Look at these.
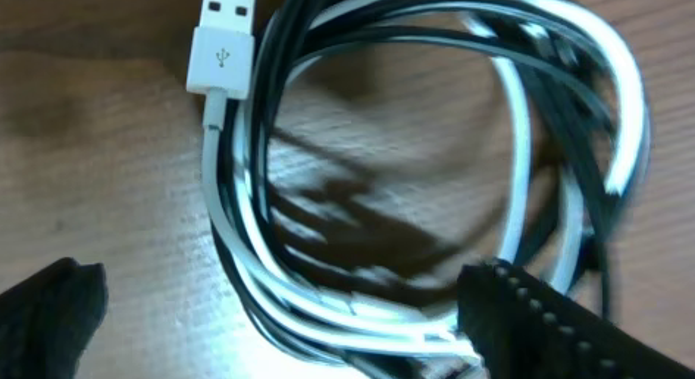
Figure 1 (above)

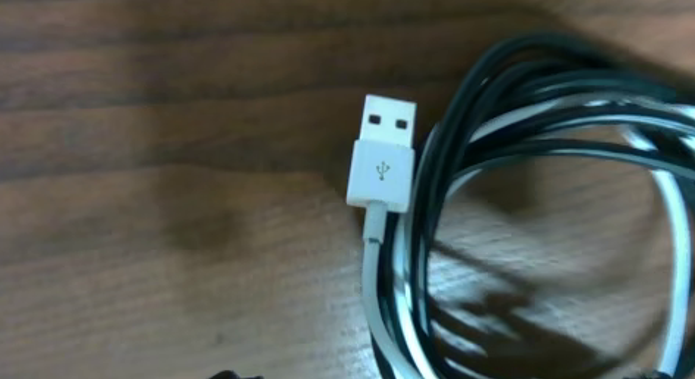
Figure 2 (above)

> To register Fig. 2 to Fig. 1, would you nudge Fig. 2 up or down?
up
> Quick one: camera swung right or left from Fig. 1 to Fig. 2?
left
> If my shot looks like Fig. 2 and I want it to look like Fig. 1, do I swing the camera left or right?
right
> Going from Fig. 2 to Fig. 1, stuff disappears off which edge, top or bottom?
top
